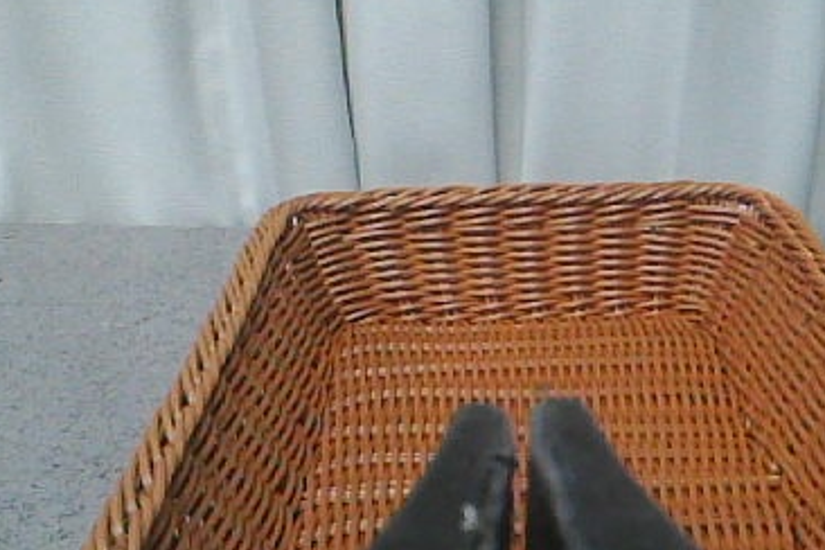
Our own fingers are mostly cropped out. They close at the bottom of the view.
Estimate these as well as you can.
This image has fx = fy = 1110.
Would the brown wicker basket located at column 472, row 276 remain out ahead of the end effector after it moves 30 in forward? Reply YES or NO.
NO
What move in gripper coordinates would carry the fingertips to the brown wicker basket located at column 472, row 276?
left by 0.015 m, then down by 0.136 m, then forward by 0.382 m
